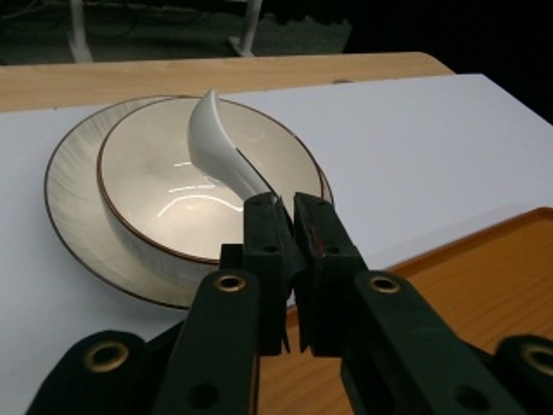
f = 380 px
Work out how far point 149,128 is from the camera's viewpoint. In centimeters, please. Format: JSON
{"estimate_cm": 20.5}
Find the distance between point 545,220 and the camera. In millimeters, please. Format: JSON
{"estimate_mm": 366}
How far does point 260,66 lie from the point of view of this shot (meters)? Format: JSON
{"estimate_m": 0.469}
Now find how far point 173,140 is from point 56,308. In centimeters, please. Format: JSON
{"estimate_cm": 11.2}
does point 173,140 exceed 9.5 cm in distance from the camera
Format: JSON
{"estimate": true}
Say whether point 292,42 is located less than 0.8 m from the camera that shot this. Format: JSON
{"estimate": false}
